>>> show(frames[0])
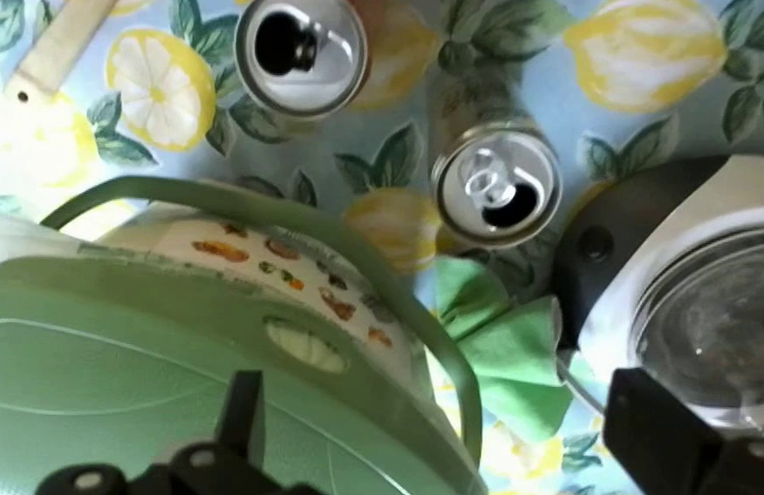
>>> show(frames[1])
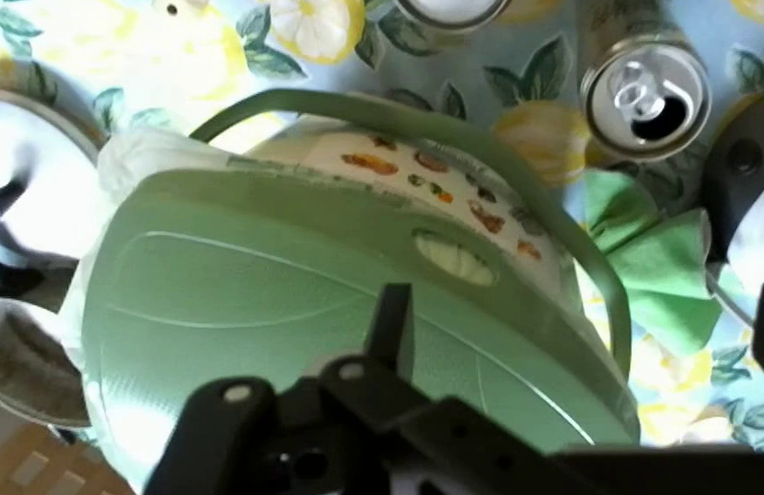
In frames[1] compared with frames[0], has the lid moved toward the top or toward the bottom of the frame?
toward the top
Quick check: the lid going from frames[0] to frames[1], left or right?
right
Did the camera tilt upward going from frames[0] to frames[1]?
no
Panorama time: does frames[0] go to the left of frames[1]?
no
